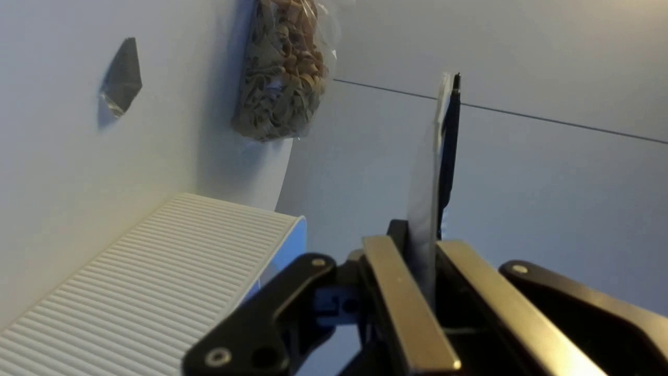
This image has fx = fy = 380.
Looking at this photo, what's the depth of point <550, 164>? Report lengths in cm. 115.3 cm
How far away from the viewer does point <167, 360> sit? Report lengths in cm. 28.3 cm
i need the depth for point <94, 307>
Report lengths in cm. 32.2 cm
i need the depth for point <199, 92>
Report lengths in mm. 449 mm
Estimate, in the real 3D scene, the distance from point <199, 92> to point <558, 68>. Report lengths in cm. 105.1 cm
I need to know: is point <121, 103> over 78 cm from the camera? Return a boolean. false
